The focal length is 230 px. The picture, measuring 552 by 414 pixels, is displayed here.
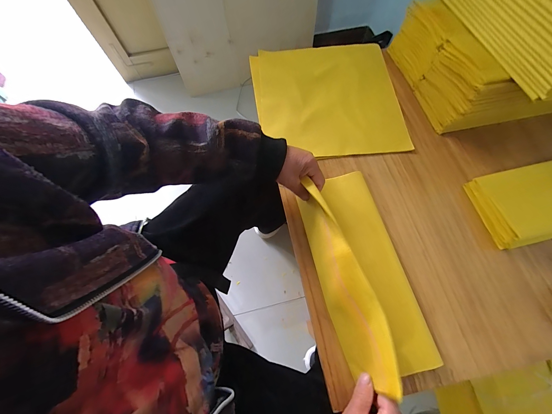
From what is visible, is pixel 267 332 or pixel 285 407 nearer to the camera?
pixel 285 407

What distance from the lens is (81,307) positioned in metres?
0.162

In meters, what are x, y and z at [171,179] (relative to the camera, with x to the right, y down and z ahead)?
(-0.155, -0.040, 0.346)

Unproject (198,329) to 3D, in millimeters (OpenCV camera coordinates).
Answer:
(-100, 158, 303)

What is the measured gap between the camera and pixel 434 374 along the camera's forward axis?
0.333 meters

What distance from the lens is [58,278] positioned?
157 mm

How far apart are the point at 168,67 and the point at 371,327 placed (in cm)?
127.4

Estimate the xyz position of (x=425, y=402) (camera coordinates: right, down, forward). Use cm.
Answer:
(43.3, 56.6, 68.0)

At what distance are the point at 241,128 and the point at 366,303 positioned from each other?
284 mm

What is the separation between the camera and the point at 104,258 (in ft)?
0.640

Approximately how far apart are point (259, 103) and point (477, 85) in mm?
386

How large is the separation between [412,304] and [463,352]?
8.6cm

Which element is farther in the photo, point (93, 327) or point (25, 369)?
point (93, 327)

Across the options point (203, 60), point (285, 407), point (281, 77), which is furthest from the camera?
point (203, 60)

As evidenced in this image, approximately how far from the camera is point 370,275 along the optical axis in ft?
1.254

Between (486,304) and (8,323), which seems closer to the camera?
(8,323)

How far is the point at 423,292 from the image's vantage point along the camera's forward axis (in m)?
0.375

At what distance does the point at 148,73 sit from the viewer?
107.2cm

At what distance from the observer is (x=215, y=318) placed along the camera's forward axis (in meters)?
0.344

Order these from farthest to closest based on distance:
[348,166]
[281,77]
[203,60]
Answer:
[203,60] > [281,77] > [348,166]

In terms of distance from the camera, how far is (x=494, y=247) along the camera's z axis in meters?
0.401

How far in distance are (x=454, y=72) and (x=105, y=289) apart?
23.63 inches

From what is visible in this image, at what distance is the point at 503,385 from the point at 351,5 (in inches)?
55.65
